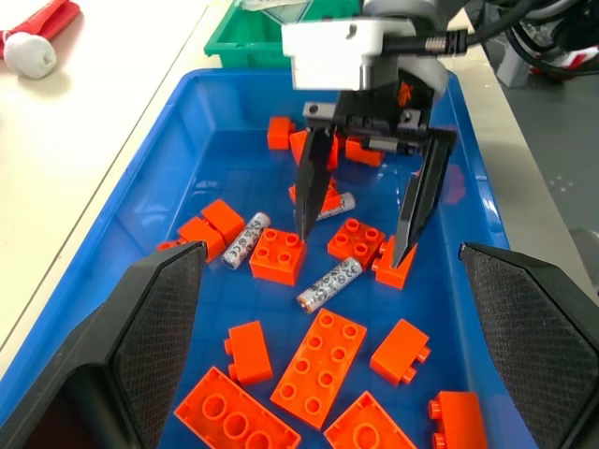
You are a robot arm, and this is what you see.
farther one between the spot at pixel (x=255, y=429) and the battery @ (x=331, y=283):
The battery @ (x=331, y=283).
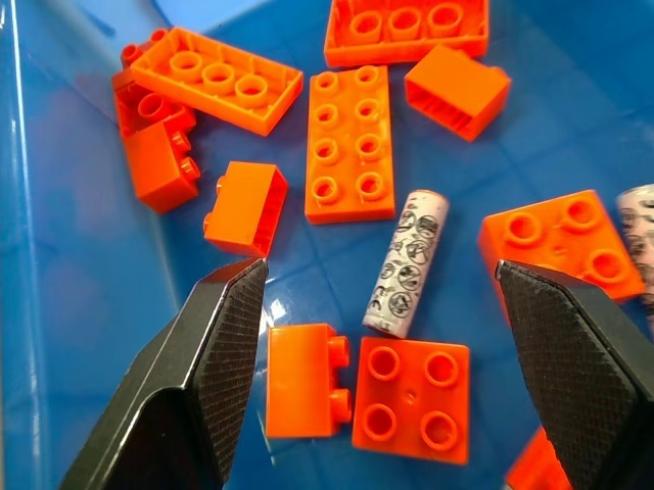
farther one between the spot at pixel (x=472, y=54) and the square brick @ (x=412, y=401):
The spot at pixel (x=472, y=54).
